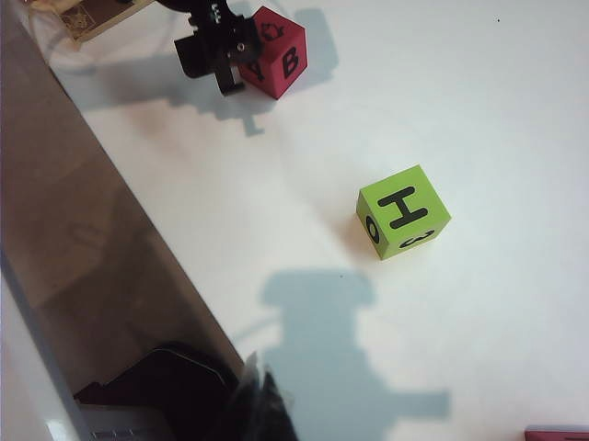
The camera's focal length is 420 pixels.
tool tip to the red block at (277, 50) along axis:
33.7 cm
